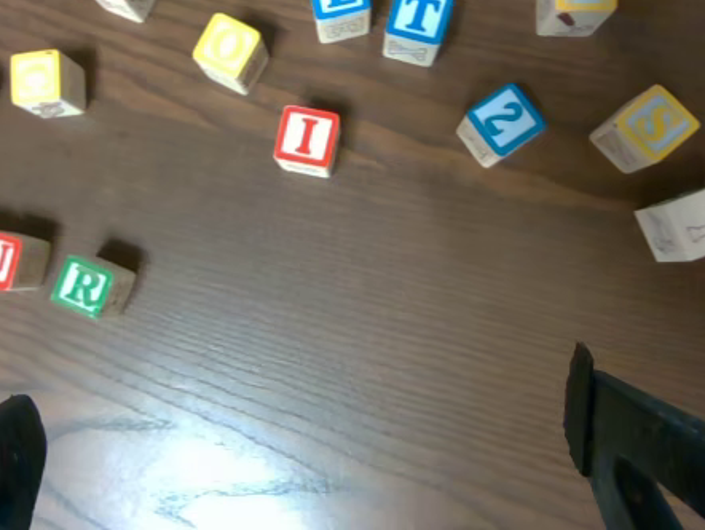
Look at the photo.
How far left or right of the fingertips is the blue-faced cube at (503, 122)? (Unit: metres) right: 0.107 m
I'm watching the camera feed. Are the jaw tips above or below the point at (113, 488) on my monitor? above
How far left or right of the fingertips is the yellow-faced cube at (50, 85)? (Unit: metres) left: 0.142 m
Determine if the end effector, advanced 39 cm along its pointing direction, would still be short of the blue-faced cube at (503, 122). no
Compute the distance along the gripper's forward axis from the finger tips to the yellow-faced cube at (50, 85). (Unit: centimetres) 23.3 cm
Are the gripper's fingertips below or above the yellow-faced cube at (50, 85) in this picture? below
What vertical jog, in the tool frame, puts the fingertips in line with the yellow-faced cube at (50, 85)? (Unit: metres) up: 0.029 m
